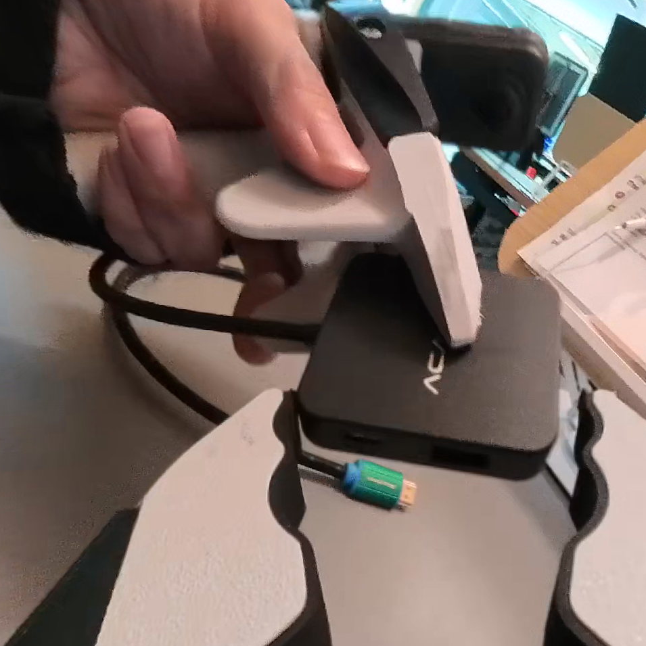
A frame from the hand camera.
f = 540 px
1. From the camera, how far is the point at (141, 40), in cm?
roughly 19 centimetres
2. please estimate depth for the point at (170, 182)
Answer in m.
roughly 0.18 metres
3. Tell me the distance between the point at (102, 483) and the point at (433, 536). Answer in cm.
roughly 16 centimetres
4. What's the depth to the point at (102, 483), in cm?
roughly 22 centimetres
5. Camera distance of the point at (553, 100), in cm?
roughly 270 centimetres
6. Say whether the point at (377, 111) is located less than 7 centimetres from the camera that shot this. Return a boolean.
false
